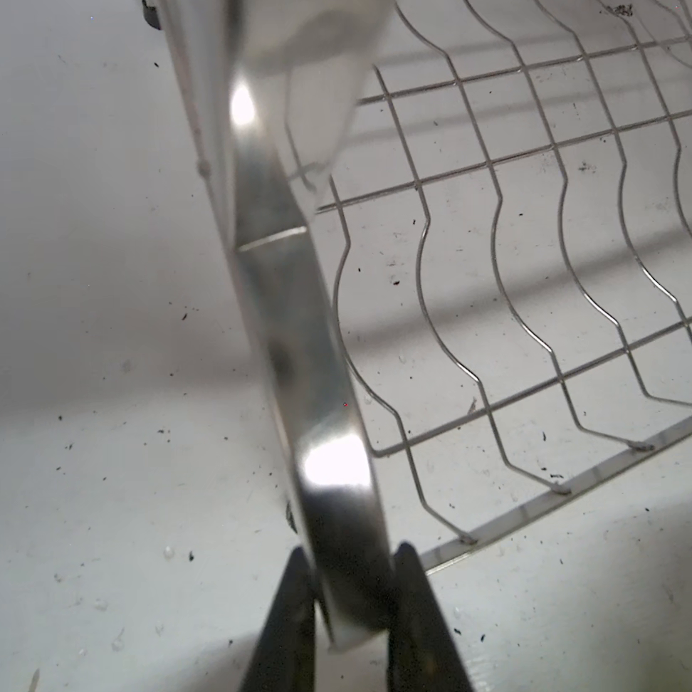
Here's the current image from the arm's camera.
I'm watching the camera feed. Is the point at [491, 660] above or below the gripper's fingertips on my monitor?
below

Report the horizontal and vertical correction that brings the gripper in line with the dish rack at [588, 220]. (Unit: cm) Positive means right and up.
+12.9, +0.5

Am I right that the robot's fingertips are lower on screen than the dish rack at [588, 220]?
yes

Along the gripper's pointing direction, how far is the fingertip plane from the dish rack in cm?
18.0

